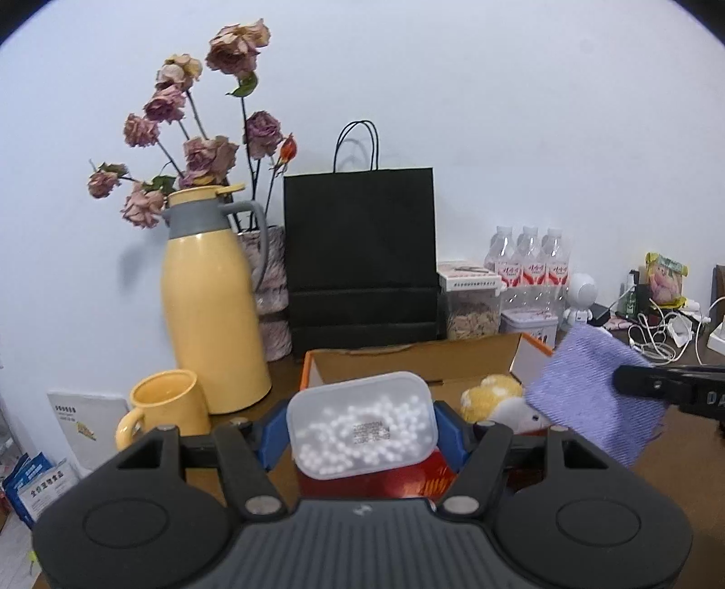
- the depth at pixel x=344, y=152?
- 58.6 centimeters
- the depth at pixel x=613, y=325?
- 64.0 centimeters
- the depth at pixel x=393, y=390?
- 12.9 centimeters
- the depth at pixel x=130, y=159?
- 55.8 centimeters
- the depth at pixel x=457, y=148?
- 58.5 centimeters
